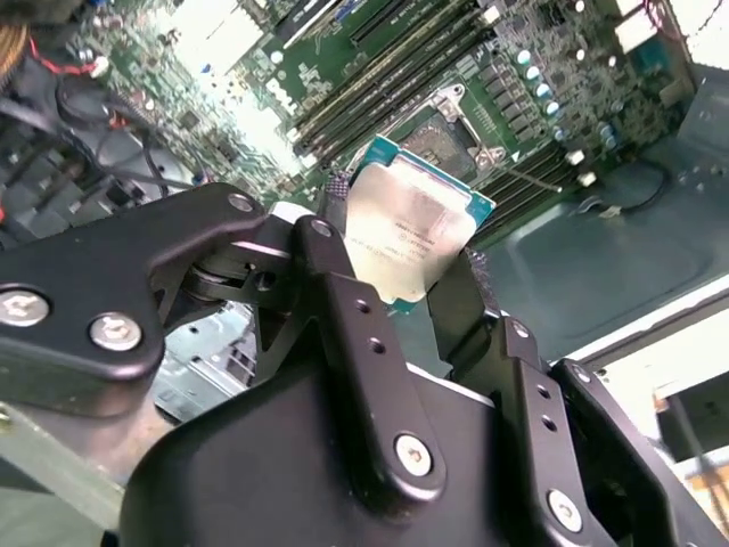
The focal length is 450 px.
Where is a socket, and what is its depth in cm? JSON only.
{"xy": [450, 141], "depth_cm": 32.4}
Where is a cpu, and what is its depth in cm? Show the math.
Position in the image: (410, 234)
Endpoints: (347, 196), (453, 259)
Apparent size = √((453 − 347)² + (259 − 196)²) = 123 px
Physical size ≈ 4.1 cm
Distance from the camera = focal length × physical size ÷ apparent size = 450 × 4.1 ÷ 123 = 15.0 cm
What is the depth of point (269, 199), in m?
0.355
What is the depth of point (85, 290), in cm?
6.5
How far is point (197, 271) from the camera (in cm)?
9.8
